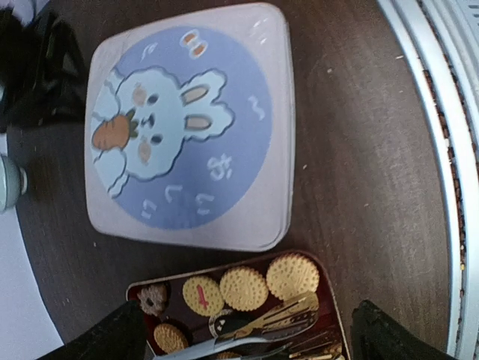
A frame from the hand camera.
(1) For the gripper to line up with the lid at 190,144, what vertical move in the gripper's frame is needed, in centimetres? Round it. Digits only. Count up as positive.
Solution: 4
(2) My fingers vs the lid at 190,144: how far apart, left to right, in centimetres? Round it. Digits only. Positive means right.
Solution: -4
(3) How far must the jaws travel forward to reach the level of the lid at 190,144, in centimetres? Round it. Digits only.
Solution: 10
